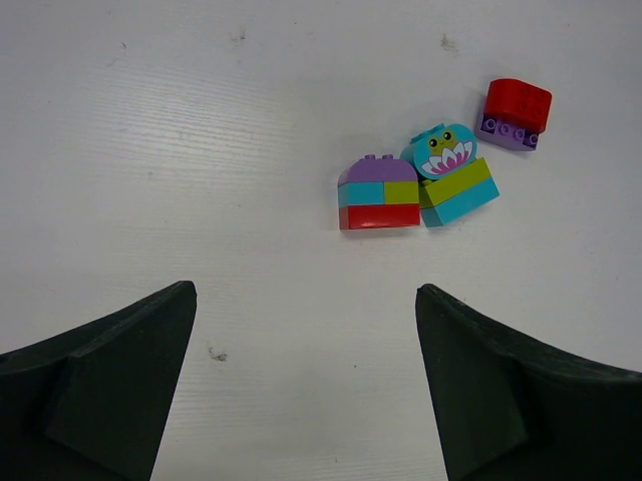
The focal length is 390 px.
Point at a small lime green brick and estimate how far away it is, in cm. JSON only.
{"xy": [397, 192], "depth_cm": 32.6}
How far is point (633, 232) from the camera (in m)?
0.414
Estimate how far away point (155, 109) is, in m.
0.317
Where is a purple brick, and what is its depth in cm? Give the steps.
Location: (371, 169)
Endpoints: (345, 171), (411, 166)
Apparent size = √((411 − 345)² + (171 − 166)²) = 66 px
Actual size ≈ 5.7 cm
Distance = focal length × actual size / apparent size = 390 × 5.7 / 66 = 33.7 cm
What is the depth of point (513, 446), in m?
0.075
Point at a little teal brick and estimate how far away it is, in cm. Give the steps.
Location: (357, 192)
Endpoints: (338, 196), (383, 192)
Apparent size = √((383 − 338)² + (196 − 192)²) = 45 px
Actual size ≈ 3.8 cm
Distance = focal length × actual size / apparent size = 390 × 3.8 / 45 = 32.9 cm
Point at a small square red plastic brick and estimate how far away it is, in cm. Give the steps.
Location: (518, 102)
Endpoints: (489, 93), (548, 114)
Apparent size = √((548 − 489)² + (114 − 93)²) = 63 px
Actual size ≈ 5.7 cm
Distance = focal length × actual size / apparent size = 390 × 5.7 / 63 = 35.3 cm
